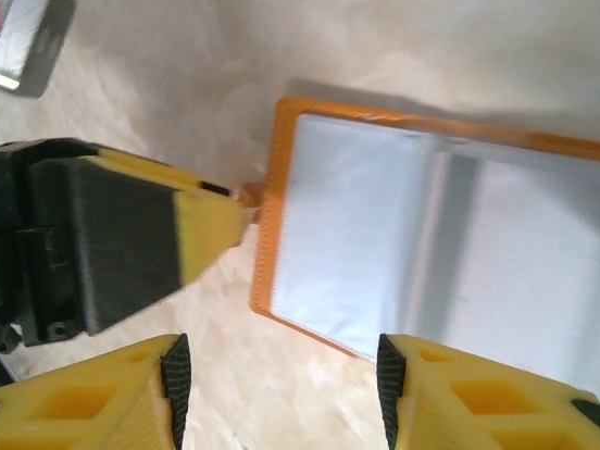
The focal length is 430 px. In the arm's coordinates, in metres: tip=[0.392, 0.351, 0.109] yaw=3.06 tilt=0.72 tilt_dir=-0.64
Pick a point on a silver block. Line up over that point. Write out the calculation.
Silver block: pixel (4, 21)
Spot straight below the gripper: (412, 272)
Offset right in the image ≈ -0.099 m
Offset up in the image ≈ 0.087 m
Image right, in the arm's axes = (cos(yaw), sin(yaw)) = (cos(3.06), sin(3.06)) = (-0.997, 0.082)
Image up, in the arm's axes = (-sin(yaw), cos(yaw)) = (-0.082, -0.997)
Move = offset right × image right + offset up × image up = -0.099 × (-0.997, 0.082) + 0.087 × (-0.082, -0.997) = (0.092, -0.095) m
Target = tip + move = (0.392, 0.351) + (0.092, -0.095) = (0.484, 0.256) m
Distance to move = √(0.092² + (-0.095)²) = 0.132 m
Already lined up (within 0.02 m)? 0.132 ≥ 0.02, so no
